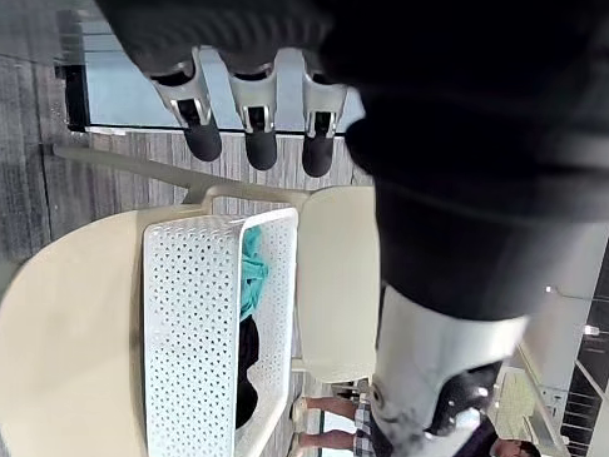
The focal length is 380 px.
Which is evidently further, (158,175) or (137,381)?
(158,175)

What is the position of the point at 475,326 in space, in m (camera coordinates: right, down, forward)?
(0.038, 0.022, 0.083)

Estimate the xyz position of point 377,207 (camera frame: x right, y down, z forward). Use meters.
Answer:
(0.017, -0.005, 0.085)

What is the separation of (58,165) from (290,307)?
0.559m

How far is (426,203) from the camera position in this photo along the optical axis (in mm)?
69

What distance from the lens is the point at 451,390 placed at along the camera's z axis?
97mm

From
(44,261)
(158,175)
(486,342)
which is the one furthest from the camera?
(158,175)

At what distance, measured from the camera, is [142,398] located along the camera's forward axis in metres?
0.461

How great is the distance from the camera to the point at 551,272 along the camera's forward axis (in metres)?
0.076

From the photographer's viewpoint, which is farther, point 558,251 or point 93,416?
point 93,416

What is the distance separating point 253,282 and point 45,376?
287mm

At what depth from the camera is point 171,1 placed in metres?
0.063

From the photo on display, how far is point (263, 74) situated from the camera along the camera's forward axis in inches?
4.81

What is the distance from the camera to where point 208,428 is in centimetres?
43.3

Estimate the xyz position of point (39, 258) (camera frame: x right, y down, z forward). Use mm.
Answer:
(-227, 26, 322)

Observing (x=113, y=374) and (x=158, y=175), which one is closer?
(x=113, y=374)

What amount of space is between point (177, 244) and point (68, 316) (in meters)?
0.126

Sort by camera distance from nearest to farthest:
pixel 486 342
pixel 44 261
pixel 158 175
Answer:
1. pixel 486 342
2. pixel 44 261
3. pixel 158 175

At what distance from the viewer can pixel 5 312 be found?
29.9cm

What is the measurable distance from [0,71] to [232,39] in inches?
32.16

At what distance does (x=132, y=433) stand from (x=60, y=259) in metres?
0.250

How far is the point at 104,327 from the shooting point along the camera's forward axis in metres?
0.396

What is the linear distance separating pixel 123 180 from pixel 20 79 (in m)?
0.289
